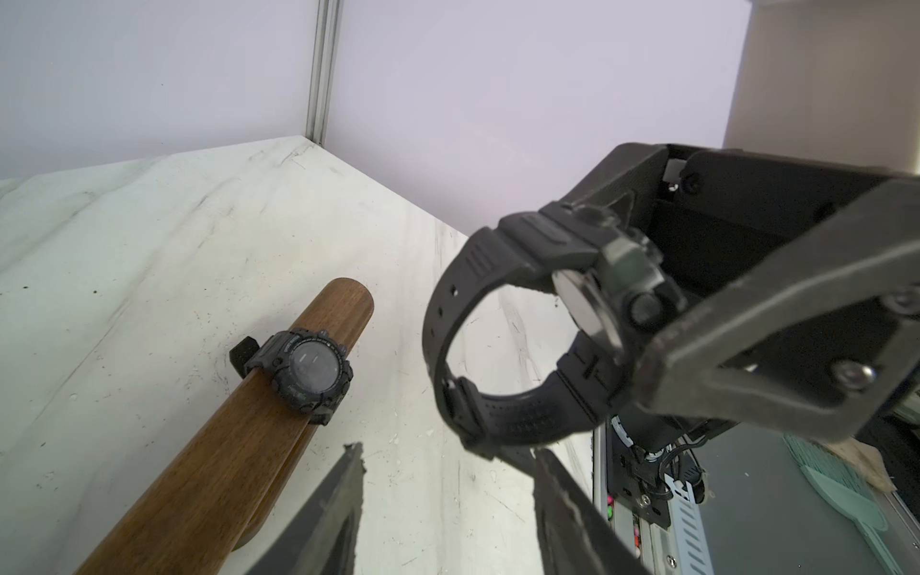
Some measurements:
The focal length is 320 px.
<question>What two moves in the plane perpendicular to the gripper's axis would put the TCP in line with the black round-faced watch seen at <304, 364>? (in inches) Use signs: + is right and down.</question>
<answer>-3.9, 2.3</answer>
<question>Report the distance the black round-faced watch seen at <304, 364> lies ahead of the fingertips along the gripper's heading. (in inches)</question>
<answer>4.4</answer>
